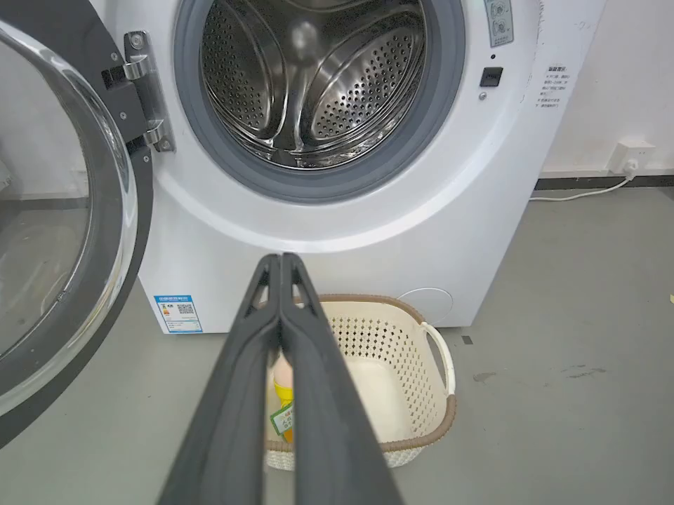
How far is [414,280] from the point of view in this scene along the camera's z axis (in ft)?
1.985

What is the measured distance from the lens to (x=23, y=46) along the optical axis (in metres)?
0.197

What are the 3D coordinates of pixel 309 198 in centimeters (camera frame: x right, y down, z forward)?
(-4.4, -8.0, 50.3)

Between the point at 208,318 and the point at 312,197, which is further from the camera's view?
the point at 208,318

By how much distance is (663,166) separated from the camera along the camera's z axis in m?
1.165

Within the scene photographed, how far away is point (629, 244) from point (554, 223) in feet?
0.581

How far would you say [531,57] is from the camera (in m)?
0.407

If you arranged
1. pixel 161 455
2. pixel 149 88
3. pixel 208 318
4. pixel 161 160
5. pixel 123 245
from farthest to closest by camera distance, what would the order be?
pixel 208 318 → pixel 161 455 → pixel 161 160 → pixel 149 88 → pixel 123 245

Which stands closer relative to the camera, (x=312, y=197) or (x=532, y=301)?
(x=312, y=197)

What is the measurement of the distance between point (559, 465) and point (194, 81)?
748 mm

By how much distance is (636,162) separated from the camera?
109.4 cm

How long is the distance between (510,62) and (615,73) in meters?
0.806

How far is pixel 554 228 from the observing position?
102.8 centimetres

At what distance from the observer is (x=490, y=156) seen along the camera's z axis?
1.548 ft

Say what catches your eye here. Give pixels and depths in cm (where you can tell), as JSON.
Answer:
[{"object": "plush toy", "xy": [283, 384]}, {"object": "basket", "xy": [382, 343], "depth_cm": 63.2}]

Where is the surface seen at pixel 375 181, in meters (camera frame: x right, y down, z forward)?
(0.051, -0.101, 0.495)

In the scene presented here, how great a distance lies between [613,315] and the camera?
78.9cm

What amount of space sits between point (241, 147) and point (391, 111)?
209mm
